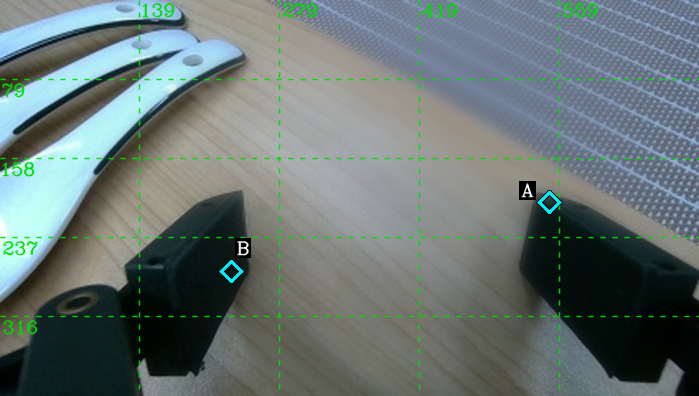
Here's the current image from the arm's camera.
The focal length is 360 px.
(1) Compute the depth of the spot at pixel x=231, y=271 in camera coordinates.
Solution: 80 mm.
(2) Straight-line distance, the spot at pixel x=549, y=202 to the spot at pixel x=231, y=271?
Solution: 73 mm.
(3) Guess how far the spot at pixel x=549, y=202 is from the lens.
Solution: 81 mm.
